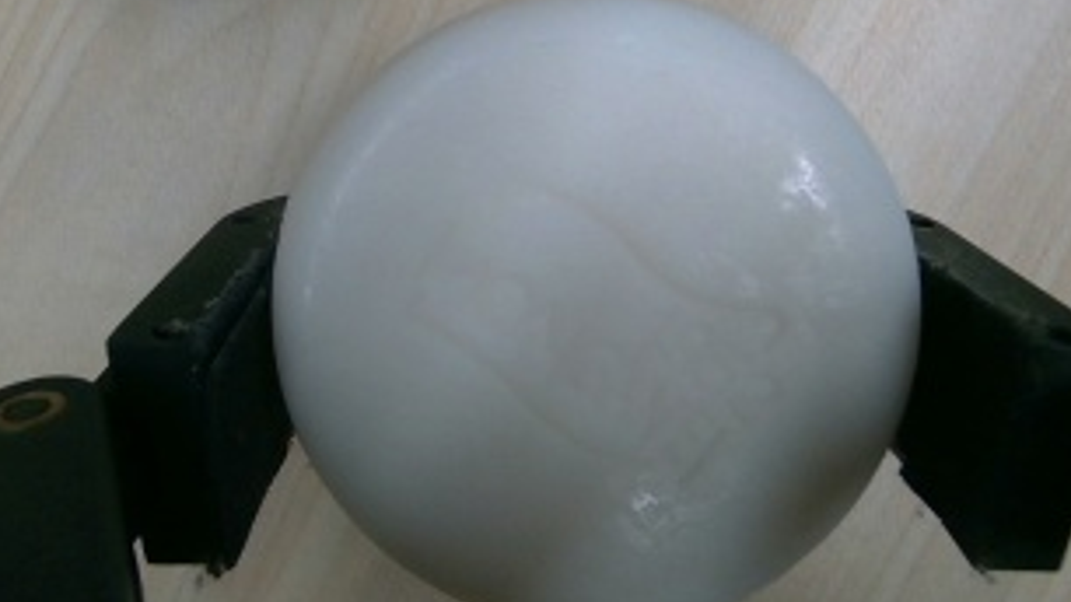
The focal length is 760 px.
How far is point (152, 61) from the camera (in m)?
0.137
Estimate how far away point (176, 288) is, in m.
0.074
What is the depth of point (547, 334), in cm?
7.0
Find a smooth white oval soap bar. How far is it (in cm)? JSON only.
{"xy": [593, 302], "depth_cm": 6.9}
